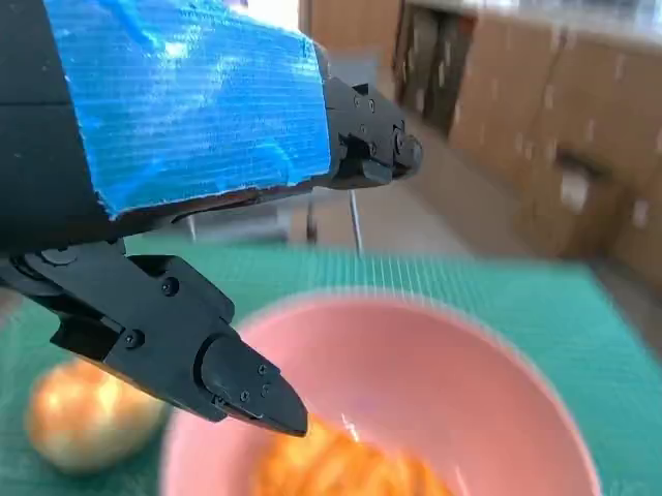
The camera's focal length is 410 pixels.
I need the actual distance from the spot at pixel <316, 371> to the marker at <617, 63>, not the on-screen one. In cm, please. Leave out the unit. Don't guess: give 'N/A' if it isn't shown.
N/A

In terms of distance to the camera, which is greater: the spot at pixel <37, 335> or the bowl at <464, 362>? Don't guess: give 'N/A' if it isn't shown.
spot at pixel <37, 335>

